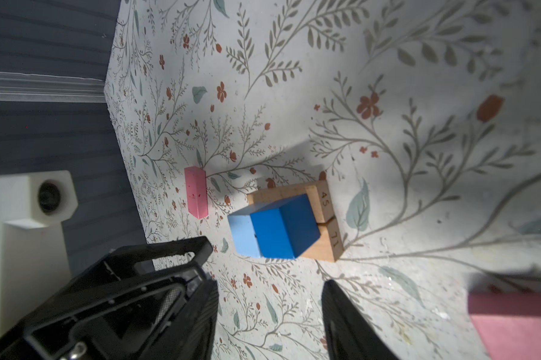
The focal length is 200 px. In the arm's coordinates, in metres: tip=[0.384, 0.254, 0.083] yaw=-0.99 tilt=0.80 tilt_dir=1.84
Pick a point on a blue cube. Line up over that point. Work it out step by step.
Blue cube: pixel (273, 229)
Spot straight below the gripper: (329, 240)
Offset right in the picture ≈ -0.021 m
Offset up in the picture ≈ 0.012 m
Picture right, in the arm's axes = (cos(yaw), sin(yaw)) = (cos(-0.99), sin(-0.99)) = (0.549, -0.836)
Picture up, in the arm's axes = (-sin(yaw), cos(yaw)) = (0.836, 0.549)
Move = offset right · picture right + offset up · picture up = -0.021 · (0.549, -0.836) + 0.012 · (0.836, 0.549) = (-0.001, 0.024) m
Target = tip + move = (0.384, 0.254) + (-0.001, 0.024) = (0.383, 0.278) m
Length of the move = √((-0.001)² + 0.024²) = 0.024 m
Lined up to begin with (within 0.02 m)? 0.024 ≥ 0.02, so no
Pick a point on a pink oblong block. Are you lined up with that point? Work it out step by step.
Pink oblong block: pixel (195, 176)
Spot straight below the gripper: (329, 240)
Offset right in the picture ≈ -0.181 m
Offset up in the picture ≈ 0.010 m
Picture right, in the arm's axes = (cos(yaw), sin(yaw)) = (cos(-0.99), sin(-0.99)) = (0.549, -0.836)
Picture up, in the arm's axes = (-sin(yaw), cos(yaw)) = (0.836, 0.549)
Move = offset right · picture right + offset up · picture up = -0.181 · (0.549, -0.836) + 0.010 · (0.836, 0.549) = (-0.091, 0.157) m
Target = tip + move = (0.384, 0.254) + (-0.091, 0.157) = (0.293, 0.411) m
Length of the move = √((-0.091)² + 0.157²) = 0.181 m
Lined up (within 0.02 m)? 0.181 ≥ 0.02, so no
